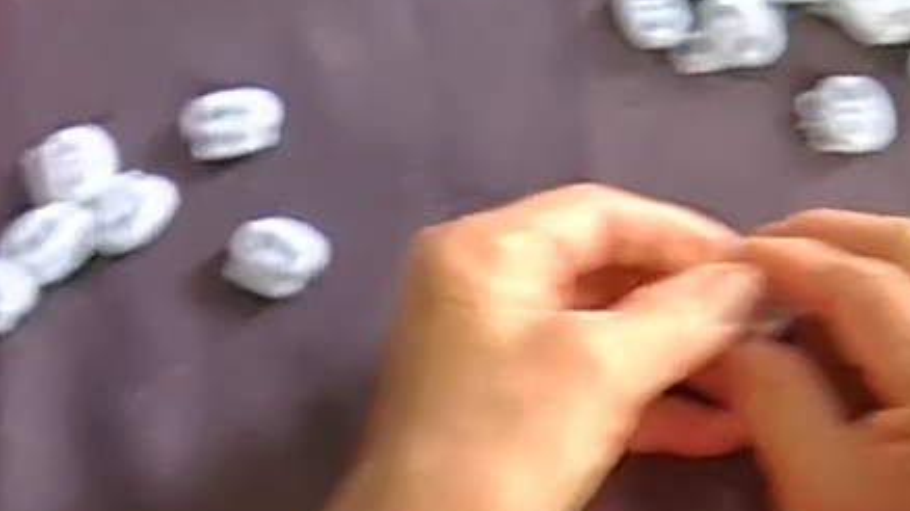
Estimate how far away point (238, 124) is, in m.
0.34
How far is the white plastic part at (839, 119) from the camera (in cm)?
34.2
